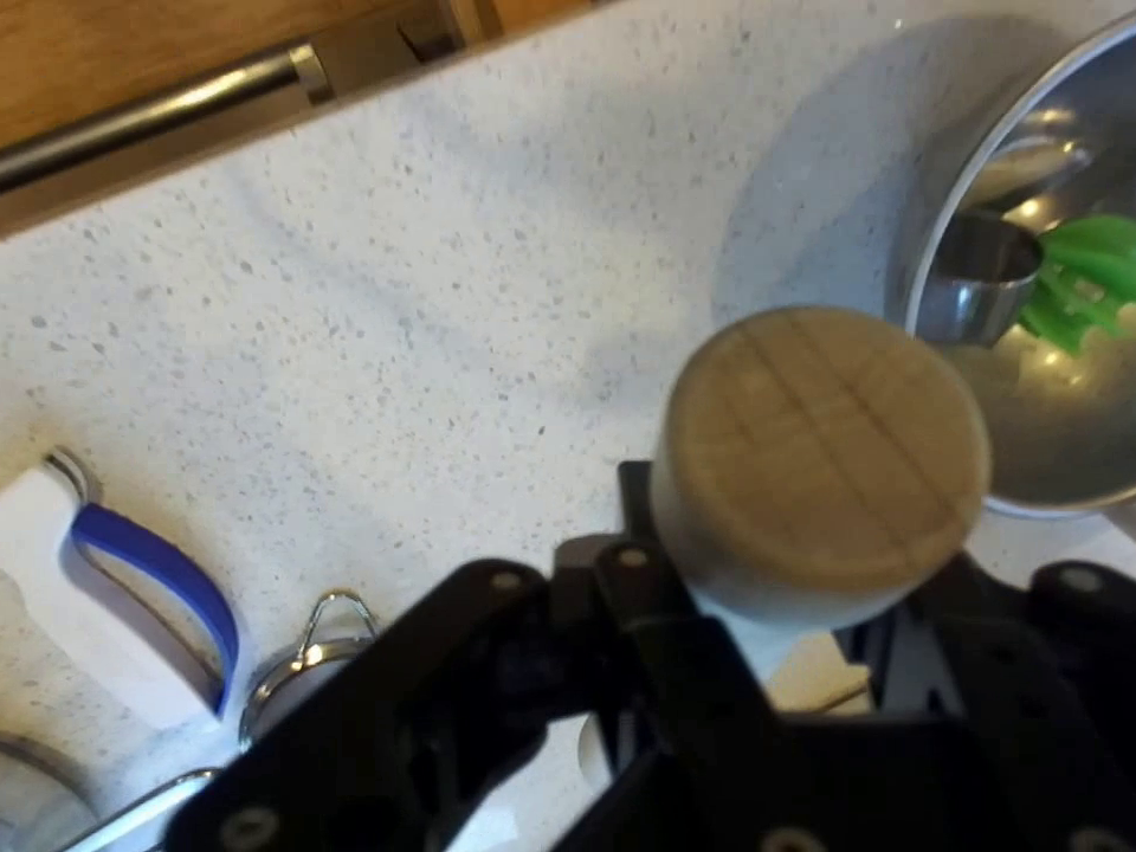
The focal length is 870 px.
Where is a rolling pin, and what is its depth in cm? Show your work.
Position in the image: (824, 457)
Opposite edges: (669, 553), (959, 374)
Span in the image = sqrt((959 - 669)^2 + (553 - 374)^2) = 341 px
Actual span: about 4.6 cm
Depth = focal length * actual span / span in the image = 870 * 4.6 / 341 = 11.7 cm
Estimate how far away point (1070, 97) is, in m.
0.352
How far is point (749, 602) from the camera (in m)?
0.116
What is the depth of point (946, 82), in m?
0.345
